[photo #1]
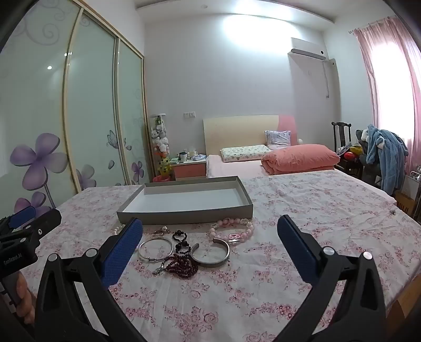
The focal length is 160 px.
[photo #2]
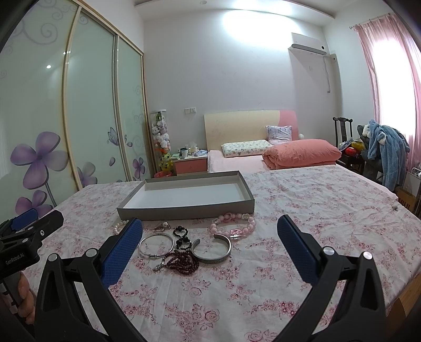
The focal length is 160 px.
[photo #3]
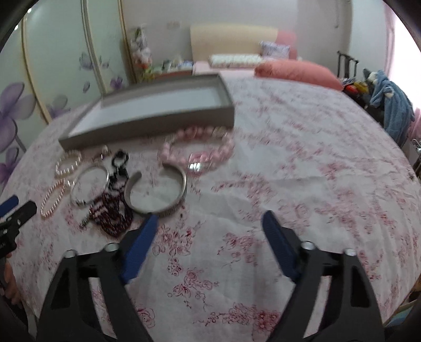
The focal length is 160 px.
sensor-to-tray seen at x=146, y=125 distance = 8.2in
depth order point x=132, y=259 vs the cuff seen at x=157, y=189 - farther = the cuff seen at x=157, y=189
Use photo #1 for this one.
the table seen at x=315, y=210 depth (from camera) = 12.8in
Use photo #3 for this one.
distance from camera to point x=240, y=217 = 5.3in
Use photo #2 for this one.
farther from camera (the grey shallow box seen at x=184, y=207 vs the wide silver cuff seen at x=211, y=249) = the grey shallow box
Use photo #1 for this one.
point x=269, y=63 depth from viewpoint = 83.1in
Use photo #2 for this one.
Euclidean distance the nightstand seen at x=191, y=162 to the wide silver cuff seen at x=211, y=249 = 77.1in
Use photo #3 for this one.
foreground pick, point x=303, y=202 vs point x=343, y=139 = point x=303, y=202
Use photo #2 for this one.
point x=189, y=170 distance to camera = 87.0in
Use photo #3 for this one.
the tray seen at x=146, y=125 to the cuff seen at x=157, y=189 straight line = 4.0in
